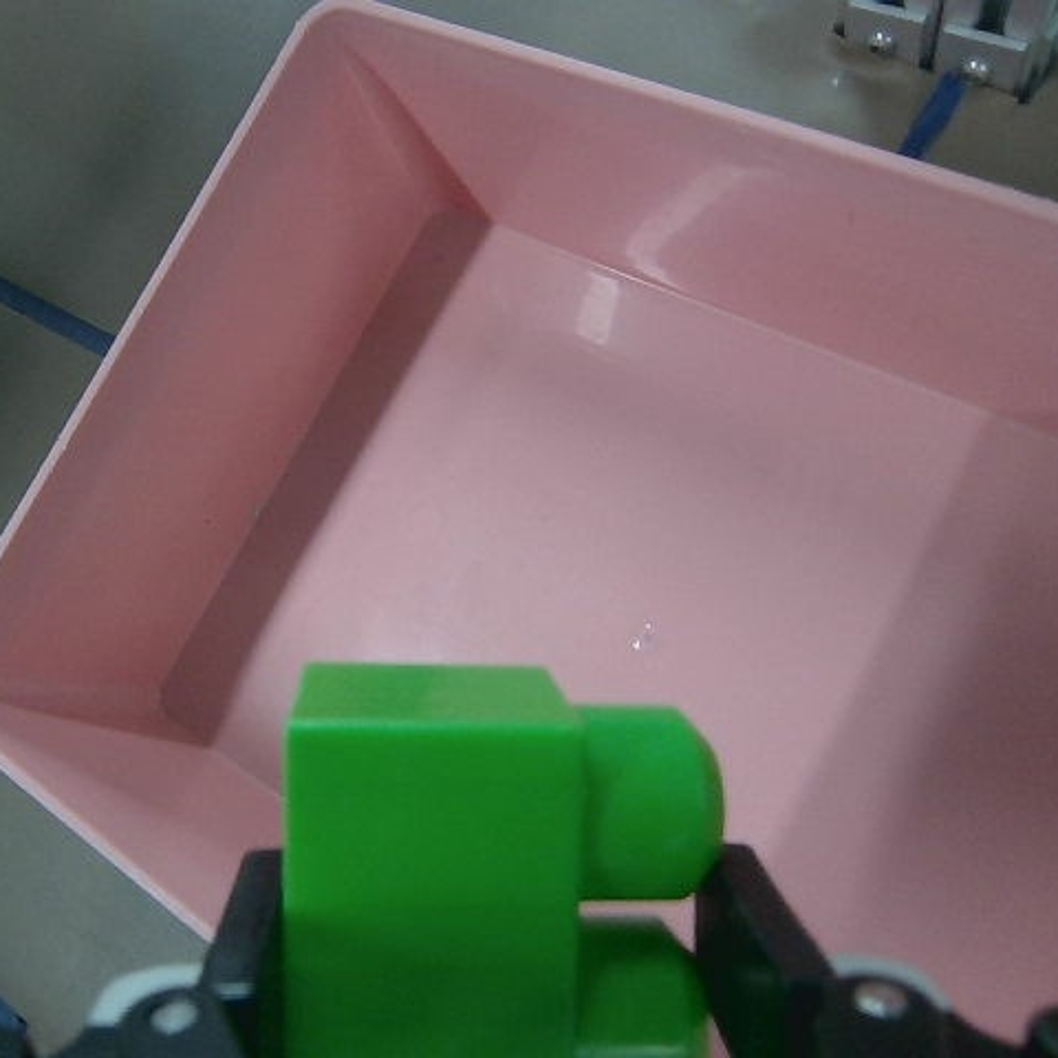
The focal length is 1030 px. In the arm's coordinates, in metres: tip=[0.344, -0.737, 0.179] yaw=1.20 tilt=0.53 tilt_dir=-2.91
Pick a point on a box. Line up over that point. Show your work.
Box: at (170, 439)
Where the gripper would land: (494, 898)
Offset right in the picture ≈ -0.130 m
Offset up in the picture ≈ 0.139 m
Picture right, in the arm's axes = (cos(yaw), sin(yaw)) = (cos(1.20), sin(1.20)) = (0.362, 0.932)
Picture up, in the arm's axes = (-sin(yaw), cos(yaw)) = (-0.932, 0.362)
Move = offset right * picture right + offset up * picture up = -0.130 * (0.362, 0.932) + 0.139 * (-0.932, 0.362) = (-0.177, -0.071) m
New position = tip + move = (0.344, -0.737) + (-0.177, -0.071) = (0.167, -0.808) m
Distance to move = sqrt((-0.177)^2 + (-0.071)^2) = 0.191 m
Already lined up (within 0.02 m)? 0.191 >= 0.02, so no
